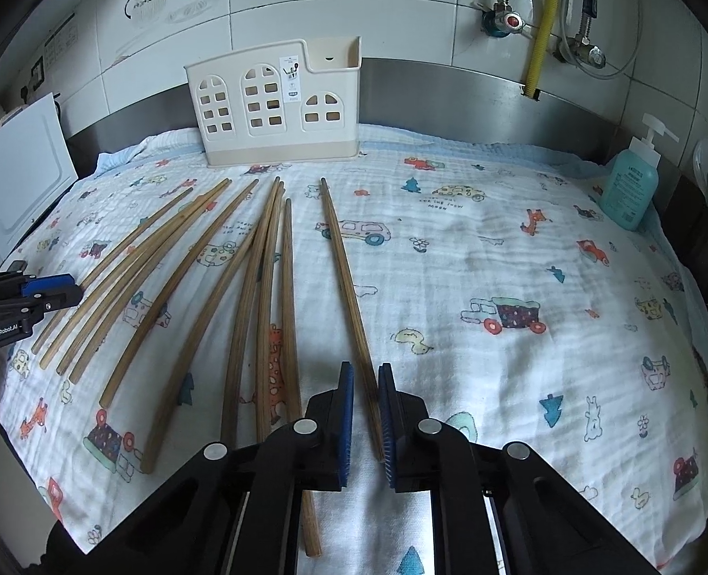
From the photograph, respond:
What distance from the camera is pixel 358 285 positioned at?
173mm

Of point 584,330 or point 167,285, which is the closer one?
point 584,330

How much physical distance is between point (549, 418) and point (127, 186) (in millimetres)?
523

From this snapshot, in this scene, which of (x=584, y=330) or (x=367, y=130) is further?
(x=367, y=130)

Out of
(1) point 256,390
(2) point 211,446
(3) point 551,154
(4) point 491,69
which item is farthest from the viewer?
(3) point 551,154

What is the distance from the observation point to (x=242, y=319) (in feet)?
0.49

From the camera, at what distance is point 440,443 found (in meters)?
0.07

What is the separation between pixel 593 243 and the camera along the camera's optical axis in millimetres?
208

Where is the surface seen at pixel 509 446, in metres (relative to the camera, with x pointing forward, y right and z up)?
(0.062, 0.042, -0.043)

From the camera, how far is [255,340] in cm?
14.7

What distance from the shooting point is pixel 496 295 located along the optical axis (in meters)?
0.17

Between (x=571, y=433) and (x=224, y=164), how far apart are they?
15.98 inches

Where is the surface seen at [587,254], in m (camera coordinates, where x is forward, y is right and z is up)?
(0.197, 0.209, 0.033)

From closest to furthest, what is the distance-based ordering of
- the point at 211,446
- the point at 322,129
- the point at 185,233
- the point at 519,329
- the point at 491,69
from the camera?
the point at 211,446 < the point at 519,329 < the point at 185,233 < the point at 322,129 < the point at 491,69

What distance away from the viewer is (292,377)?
0.423 ft

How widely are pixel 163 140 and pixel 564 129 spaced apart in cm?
65.3

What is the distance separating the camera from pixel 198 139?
37.4 cm

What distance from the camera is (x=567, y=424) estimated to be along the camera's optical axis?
106 millimetres

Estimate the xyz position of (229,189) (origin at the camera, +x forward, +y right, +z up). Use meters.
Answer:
(0.264, -0.126, 0.100)

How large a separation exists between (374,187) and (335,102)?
10.4 centimetres

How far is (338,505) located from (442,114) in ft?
1.45

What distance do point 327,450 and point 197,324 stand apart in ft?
0.39

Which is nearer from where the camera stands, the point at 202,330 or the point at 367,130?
the point at 202,330
